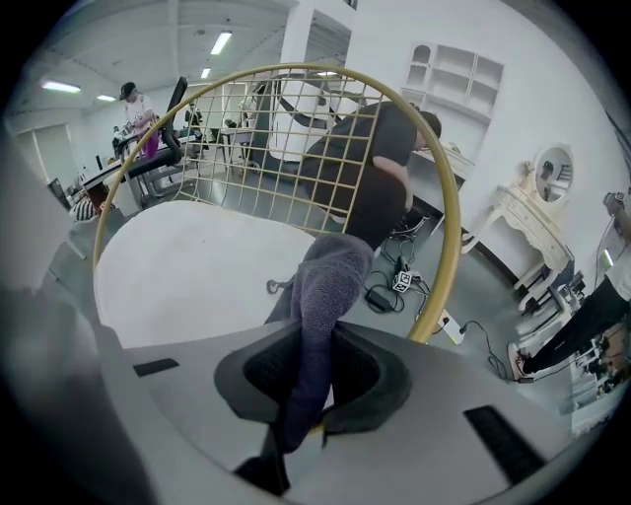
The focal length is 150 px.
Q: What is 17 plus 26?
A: 17 plus 26 is 43.
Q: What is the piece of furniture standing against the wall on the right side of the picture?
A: It is a white dressing table with a mirror.
Q: Based on this photo, what's the distance between the point at (320, 305) and the point at (425, 278)? Say it as you would aloud.
A: One thousand ninety-four millimetres
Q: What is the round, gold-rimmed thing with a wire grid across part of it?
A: A gold wire-grid chair back
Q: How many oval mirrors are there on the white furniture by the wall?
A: There is one oval mirror.
Q: Is the point at (320, 305) nearer the camera than the point at (435, 180) is?
A: Yes
